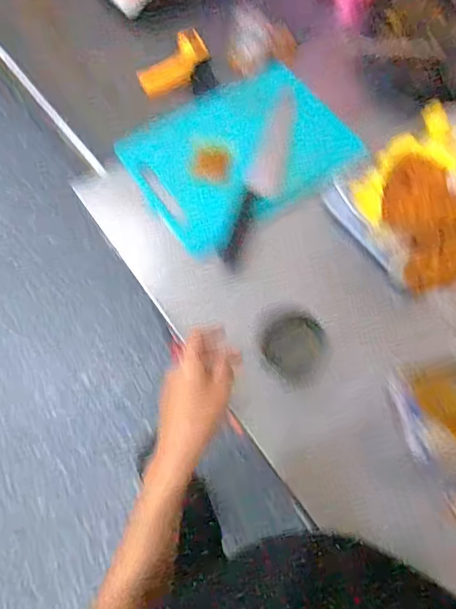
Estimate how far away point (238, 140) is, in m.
0.75
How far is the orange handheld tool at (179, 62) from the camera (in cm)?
87.8
